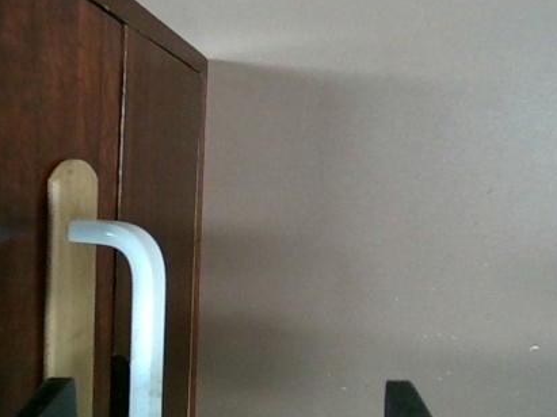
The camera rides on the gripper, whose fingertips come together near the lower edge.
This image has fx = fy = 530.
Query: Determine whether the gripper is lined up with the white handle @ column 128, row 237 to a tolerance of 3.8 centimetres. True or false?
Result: false
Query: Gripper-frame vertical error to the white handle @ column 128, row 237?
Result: up 5.2 centimetres
